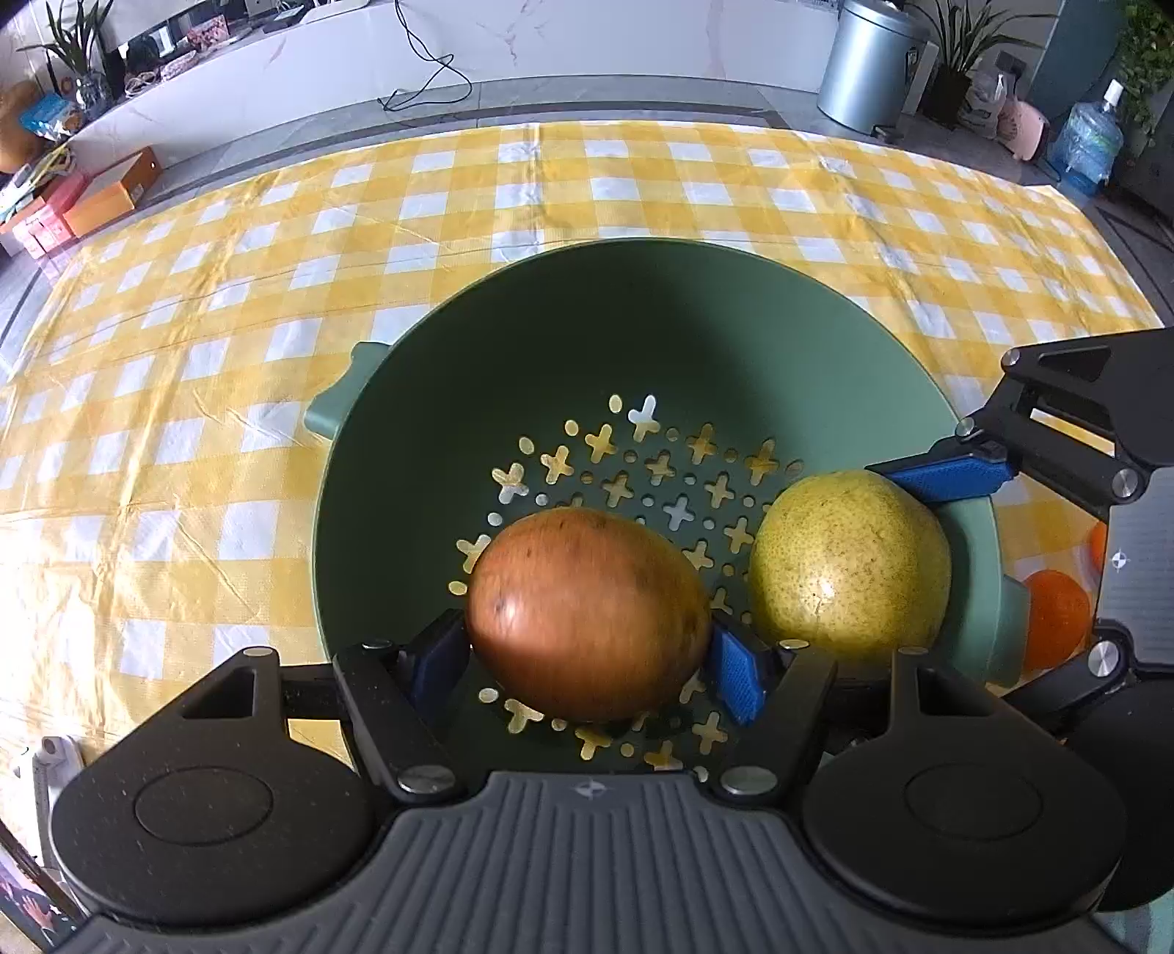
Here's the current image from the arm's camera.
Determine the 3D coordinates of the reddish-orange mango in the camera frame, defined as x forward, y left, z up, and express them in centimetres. (12.2, 0.0, -2.8)
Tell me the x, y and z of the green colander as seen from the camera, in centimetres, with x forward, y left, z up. (18.9, 2.7, 4.8)
